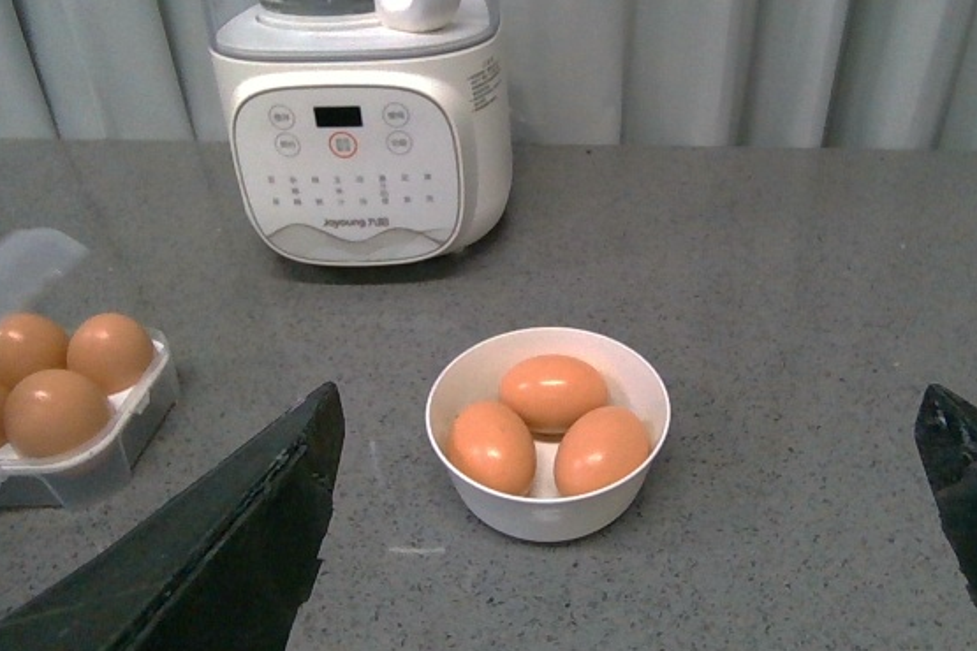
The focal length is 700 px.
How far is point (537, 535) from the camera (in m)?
0.319
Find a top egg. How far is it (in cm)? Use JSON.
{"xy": [551, 389], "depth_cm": 36.4}
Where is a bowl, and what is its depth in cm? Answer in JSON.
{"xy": [544, 516], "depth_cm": 30.6}
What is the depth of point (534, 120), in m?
0.739
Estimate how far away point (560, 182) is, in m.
0.660
